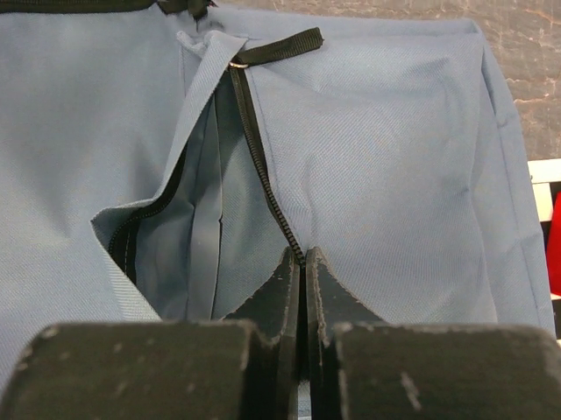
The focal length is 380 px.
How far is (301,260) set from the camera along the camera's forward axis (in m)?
0.13

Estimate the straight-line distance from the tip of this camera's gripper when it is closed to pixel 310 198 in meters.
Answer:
0.07

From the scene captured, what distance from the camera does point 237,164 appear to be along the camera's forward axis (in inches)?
9.21

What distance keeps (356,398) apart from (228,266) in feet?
0.68

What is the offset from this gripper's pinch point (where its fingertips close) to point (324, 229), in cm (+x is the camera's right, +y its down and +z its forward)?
(1.6, -0.6, 6.7)

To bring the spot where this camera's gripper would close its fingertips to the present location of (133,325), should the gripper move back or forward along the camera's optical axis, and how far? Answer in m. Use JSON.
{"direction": "back", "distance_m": 0.114}

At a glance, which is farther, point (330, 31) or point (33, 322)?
point (330, 31)

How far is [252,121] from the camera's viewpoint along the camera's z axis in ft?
0.72

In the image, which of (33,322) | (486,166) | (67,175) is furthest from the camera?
(486,166)

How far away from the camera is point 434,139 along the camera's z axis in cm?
24.4

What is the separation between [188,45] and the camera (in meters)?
0.24

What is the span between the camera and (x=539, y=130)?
0.35 meters

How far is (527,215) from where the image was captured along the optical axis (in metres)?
0.27

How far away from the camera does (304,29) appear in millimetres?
248

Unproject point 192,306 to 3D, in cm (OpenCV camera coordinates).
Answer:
(-5.2, 5.8, 22.9)

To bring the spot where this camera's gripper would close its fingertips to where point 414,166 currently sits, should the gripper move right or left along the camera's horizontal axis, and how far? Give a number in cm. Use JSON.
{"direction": "right", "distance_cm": 7.6}

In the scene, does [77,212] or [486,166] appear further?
[486,166]

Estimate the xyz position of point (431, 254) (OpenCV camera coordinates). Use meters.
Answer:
(0.094, 0.028, 0.229)

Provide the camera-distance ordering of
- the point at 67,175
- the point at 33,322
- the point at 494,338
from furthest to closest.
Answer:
the point at 67,175 > the point at 33,322 > the point at 494,338

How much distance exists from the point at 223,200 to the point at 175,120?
62 mm

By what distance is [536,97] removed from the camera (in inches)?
13.87

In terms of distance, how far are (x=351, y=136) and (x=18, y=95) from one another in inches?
8.02

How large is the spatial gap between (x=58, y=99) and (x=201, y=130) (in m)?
0.09

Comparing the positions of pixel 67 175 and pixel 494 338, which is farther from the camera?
pixel 67 175

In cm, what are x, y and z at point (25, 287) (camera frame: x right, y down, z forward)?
(-14.0, 4.3, 21.8)

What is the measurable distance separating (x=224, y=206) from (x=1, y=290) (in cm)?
12.8
